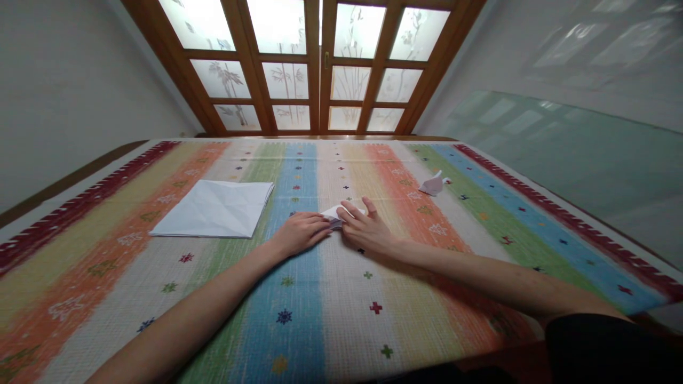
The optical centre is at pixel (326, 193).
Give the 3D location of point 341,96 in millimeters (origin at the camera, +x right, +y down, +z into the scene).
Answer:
(156, -1375, 1775)

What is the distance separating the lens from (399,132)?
2281mm

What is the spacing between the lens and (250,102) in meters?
1.753

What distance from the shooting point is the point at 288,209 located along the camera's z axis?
0.425 m

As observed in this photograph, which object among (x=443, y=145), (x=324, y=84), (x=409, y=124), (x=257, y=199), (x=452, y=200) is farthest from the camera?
(x=409, y=124)

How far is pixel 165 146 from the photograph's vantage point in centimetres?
64.6

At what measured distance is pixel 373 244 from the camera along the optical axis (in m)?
0.296

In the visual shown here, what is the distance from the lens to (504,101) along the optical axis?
73.92 inches

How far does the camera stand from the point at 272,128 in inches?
81.17

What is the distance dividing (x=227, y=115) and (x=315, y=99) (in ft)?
3.235

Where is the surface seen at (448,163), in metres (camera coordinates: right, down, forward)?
(0.468, -0.152, 0.641)

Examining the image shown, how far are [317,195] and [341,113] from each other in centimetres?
192.6

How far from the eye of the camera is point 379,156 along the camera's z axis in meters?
0.648

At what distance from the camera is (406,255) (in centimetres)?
27.8

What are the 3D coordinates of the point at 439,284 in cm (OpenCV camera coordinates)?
(20.8, 22.3, 30.5)

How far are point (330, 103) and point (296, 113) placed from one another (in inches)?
15.93

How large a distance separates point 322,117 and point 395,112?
900 mm

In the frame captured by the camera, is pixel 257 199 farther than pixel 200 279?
Yes

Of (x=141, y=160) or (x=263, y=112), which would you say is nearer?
(x=141, y=160)

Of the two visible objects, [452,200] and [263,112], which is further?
[263,112]

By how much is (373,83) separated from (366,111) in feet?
1.157

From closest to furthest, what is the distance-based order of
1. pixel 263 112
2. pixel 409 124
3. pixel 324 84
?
pixel 324 84, pixel 263 112, pixel 409 124

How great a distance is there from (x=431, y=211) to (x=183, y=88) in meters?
2.346
